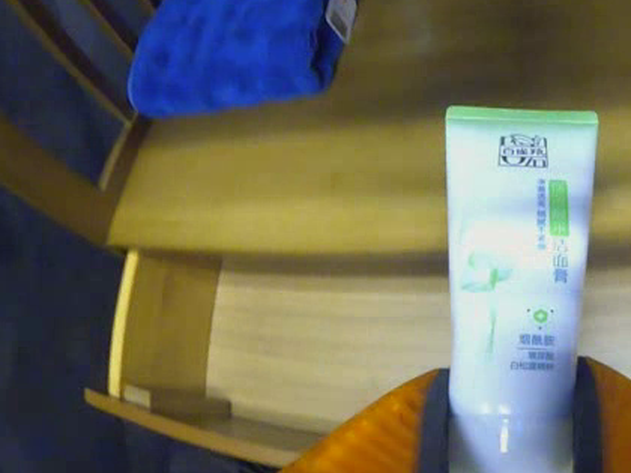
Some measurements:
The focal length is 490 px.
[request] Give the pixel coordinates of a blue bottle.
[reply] not visible
[request] Need to know how much deeper point (x=98, y=86) is than the white tube at (x=517, y=266).
[reply] approximately 24.7 cm
[request] Does the folded blue towel at (x=244, y=23) lie beyond 47 cm of the camera? (Y/N)
[reply] N
